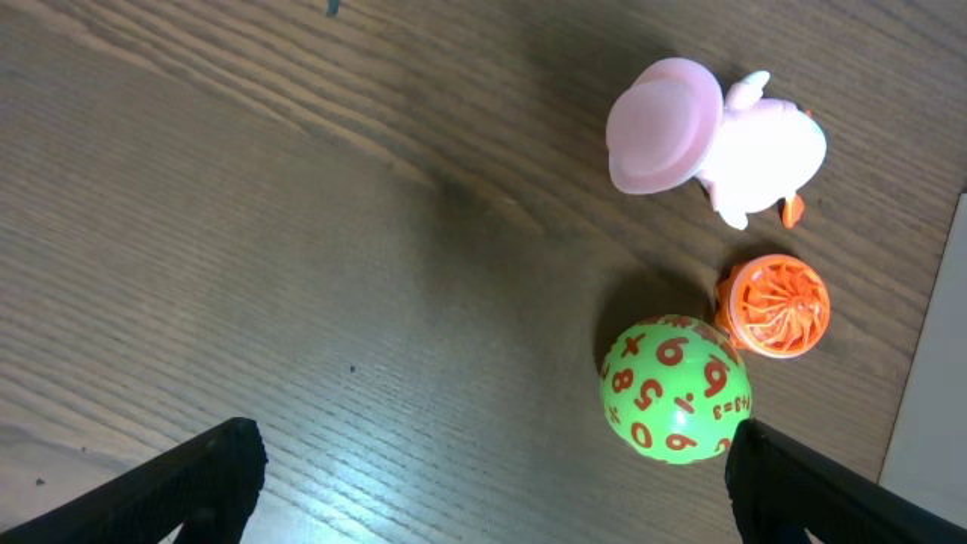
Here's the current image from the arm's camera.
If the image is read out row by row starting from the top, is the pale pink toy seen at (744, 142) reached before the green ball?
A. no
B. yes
B
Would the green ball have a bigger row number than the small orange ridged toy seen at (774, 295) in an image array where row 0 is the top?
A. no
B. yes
B
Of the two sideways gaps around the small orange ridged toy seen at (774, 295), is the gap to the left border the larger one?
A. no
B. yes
B
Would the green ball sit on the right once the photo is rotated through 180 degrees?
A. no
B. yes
A
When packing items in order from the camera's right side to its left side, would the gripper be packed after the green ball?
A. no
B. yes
B
